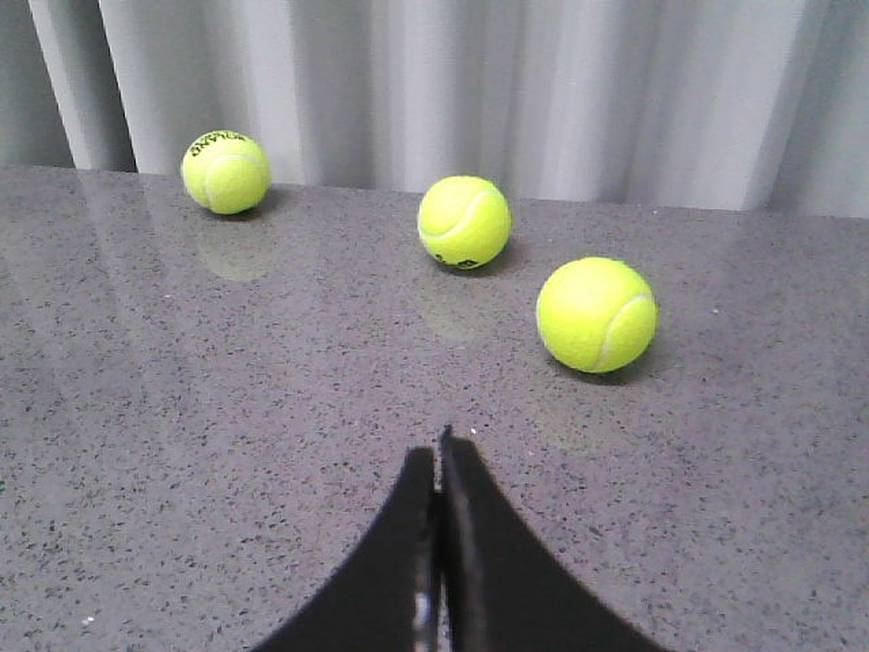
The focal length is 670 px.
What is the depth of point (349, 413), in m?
0.362
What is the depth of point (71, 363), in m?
0.396
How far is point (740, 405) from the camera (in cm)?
37.4
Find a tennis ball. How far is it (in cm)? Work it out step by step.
Pixel: (595, 304)
Edges: (537, 315), (656, 315)
Span in pixels = 656 - 537 = 119 px
True span: about 6.5 cm
Depth = focal length * true span / span in pixels = 670 * 6.5 / 119 = 36.6 cm
